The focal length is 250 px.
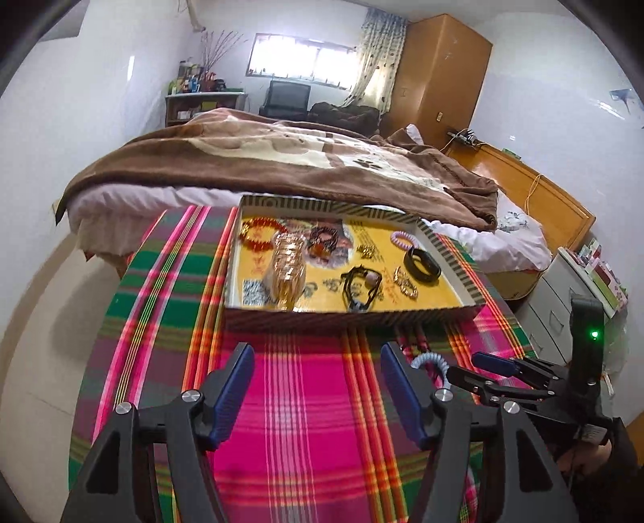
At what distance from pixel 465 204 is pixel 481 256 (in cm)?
41.5

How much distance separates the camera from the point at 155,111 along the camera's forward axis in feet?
4.54

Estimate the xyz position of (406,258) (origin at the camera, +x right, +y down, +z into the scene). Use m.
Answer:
(0.131, -0.035, 0.354)

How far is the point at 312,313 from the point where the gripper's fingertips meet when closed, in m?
0.09

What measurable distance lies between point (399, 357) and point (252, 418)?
12.9cm

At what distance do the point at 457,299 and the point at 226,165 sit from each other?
0.67 m

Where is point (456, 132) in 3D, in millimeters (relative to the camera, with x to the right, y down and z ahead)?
(1210, -1311, 1640)

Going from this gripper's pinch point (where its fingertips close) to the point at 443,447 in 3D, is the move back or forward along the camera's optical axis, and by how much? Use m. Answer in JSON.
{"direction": "back", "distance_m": 0.078}

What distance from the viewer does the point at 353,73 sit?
6.354 feet

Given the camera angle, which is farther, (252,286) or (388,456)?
(252,286)

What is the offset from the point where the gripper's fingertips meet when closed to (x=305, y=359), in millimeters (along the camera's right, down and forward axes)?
(-12, 35, 86)

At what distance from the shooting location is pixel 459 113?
1569 millimetres

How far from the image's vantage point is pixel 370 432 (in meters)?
0.17

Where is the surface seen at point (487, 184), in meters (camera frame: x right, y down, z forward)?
(0.968, -0.559, 1.105)

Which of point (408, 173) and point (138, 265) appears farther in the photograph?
point (408, 173)

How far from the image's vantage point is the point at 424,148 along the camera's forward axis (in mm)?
1572

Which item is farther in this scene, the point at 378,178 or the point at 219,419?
the point at 378,178

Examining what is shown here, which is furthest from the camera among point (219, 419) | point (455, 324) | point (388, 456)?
point (455, 324)

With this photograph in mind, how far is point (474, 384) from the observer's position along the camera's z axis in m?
0.17

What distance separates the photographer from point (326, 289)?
0.28 metres

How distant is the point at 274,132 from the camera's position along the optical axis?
1.03 m

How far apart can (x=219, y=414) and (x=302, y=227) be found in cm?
32.9

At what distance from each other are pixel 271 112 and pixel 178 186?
215.3 cm

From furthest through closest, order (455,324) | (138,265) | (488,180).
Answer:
(488,180)
(455,324)
(138,265)

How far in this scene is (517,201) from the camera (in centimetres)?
116.4

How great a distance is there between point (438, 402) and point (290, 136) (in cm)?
126.7

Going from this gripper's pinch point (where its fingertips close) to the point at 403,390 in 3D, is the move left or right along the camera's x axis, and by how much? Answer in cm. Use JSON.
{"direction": "right", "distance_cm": 3.3}
